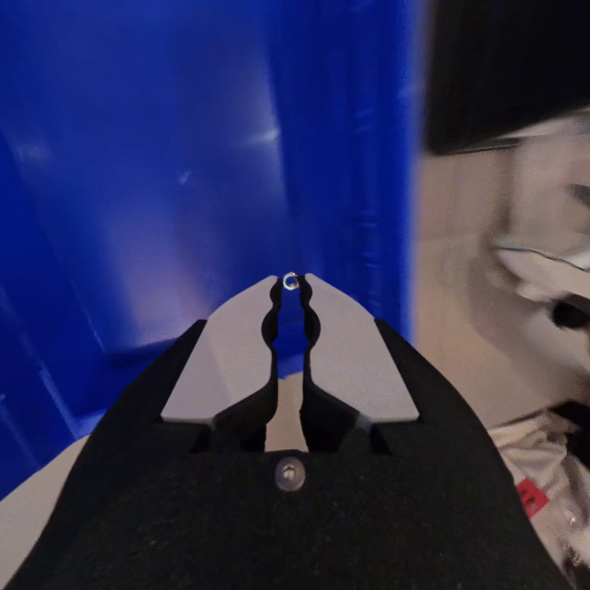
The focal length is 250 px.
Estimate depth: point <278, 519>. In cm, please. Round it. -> 4
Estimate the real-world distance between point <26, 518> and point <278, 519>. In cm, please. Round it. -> 33
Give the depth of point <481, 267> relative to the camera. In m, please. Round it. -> 0.27
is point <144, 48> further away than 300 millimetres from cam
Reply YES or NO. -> NO
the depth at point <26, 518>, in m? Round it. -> 0.22
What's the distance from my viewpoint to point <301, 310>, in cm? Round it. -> 23
